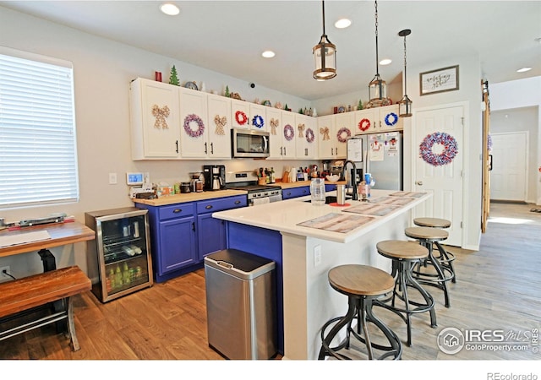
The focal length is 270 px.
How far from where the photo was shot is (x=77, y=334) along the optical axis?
7.00ft

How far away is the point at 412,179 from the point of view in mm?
4383

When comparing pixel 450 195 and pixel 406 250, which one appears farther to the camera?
pixel 450 195

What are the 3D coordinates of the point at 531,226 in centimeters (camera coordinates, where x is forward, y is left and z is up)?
(512, -494, -70)

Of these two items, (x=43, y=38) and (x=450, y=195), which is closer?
(x=43, y=38)

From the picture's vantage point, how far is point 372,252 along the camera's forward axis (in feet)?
8.34

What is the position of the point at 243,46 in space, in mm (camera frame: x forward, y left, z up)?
(3291, 334, 1752)

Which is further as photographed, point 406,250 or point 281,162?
point 281,162

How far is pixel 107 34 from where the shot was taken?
2932 mm

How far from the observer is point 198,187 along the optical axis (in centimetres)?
372

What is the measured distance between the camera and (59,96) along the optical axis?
2.79 meters

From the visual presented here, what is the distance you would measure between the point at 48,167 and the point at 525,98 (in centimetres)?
1017

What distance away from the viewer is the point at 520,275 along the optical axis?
3.02m

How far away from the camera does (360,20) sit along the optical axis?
9.06 feet

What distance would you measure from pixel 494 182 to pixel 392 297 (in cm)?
820

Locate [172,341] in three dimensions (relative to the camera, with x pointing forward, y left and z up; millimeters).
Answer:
(2020, 728, -1132)

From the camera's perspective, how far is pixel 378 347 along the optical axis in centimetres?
172

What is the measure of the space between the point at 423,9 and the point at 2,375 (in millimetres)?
3895

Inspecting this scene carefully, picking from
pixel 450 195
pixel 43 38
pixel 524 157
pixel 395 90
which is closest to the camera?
pixel 43 38

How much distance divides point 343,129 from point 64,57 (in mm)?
4391

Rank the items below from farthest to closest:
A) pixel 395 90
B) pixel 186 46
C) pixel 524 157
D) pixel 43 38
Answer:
1. pixel 524 157
2. pixel 395 90
3. pixel 186 46
4. pixel 43 38

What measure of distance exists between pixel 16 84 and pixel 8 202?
111cm

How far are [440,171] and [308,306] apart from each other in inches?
142
